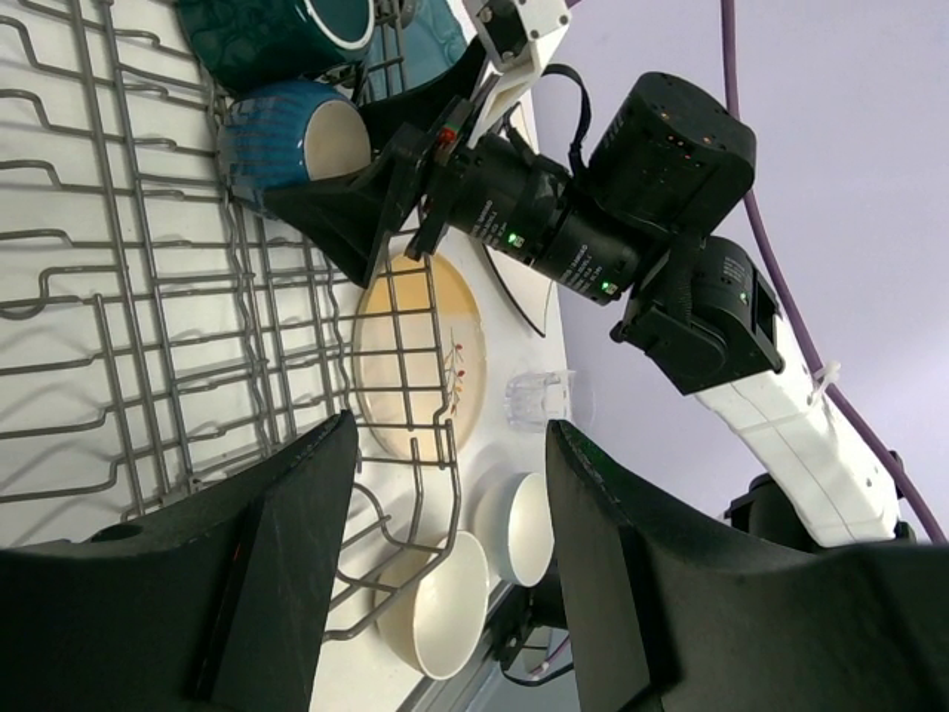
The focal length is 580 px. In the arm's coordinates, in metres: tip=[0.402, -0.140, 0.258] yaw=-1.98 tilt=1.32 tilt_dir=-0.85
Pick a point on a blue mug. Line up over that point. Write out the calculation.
Blue mug: pixel (294, 132)
Going straight down, the gripper lands at: (19, 439)
Gap right in the picture ≈ 0.078 m
Gap up in the picture ≈ 0.177 m
Picture right, in the arm's axes = (cos(yaw), sin(yaw)) = (cos(-1.98), sin(-1.98)) = (-0.398, -0.917)
Picture up, in the arm's axes = (-sin(yaw), cos(yaw)) = (0.917, -0.398)
Move = gap right · picture right + gap up · picture up = 0.078 · (-0.398, -0.917) + 0.177 · (0.917, -0.398) = (0.131, -0.142) m
Target = tip + move = (0.402, -0.140) + (0.131, -0.142) = (0.533, -0.282) m
Length of the move = √(0.131² + (-0.142)²) = 0.193 m
Lined up to begin with (within 0.02 m)? 0.193 ≥ 0.02, so no
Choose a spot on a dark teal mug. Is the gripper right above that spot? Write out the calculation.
Dark teal mug: pixel (252, 43)
Going straight down, the gripper lands at: (19, 439)
Gap right in the picture ≈ 0.065 m
Gap up in the picture ≈ 0.237 m
Picture right, in the arm's axes = (cos(yaw), sin(yaw)) = (cos(-1.98), sin(-1.98)) = (-0.398, -0.917)
Picture up, in the arm's axes = (-sin(yaw), cos(yaw)) = (0.917, -0.398)
Move = gap right · picture right + gap up · picture up = 0.065 · (-0.398, -0.917) + 0.237 · (0.917, -0.398) = (0.191, -0.154) m
Target = tip + move = (0.402, -0.140) + (0.191, -0.154) = (0.593, -0.294) m
Length of the move = √(0.191² + (-0.154)²) = 0.245 m
Lined up (within 0.02 m)? 0.245 ≥ 0.02, so no
